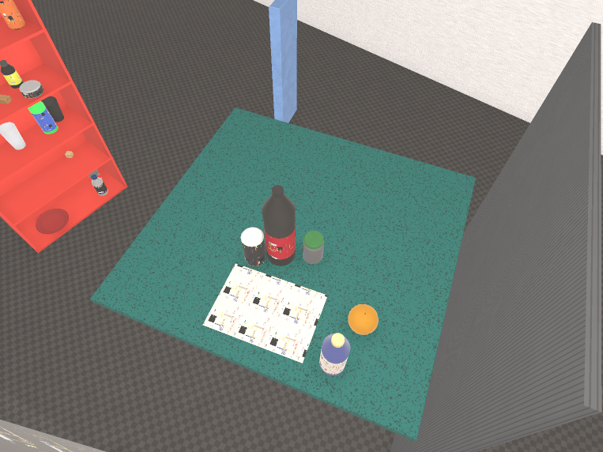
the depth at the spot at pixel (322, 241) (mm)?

1193 mm.

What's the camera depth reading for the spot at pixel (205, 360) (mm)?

1874 mm.

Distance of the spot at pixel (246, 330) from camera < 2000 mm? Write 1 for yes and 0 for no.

1

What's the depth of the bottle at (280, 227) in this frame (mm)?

1088 mm.

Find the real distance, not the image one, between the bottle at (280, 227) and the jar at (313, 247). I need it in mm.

145 mm.

